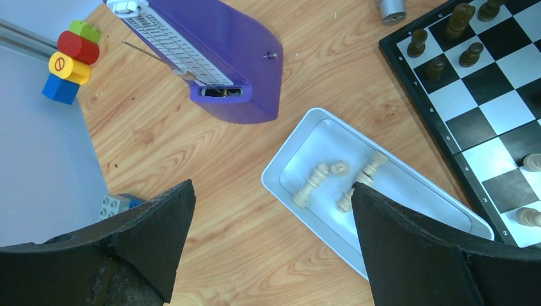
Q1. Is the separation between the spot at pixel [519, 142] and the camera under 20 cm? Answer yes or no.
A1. No.

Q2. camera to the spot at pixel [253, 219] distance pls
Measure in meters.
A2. Approx. 0.347 m.

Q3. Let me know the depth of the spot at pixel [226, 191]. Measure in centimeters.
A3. Approx. 36.3 cm.

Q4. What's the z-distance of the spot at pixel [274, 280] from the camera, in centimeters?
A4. Approx. 33.0 cm.

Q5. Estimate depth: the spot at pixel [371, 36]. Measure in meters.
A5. Approx. 0.316 m.

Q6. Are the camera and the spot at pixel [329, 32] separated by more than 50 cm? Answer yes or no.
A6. No.

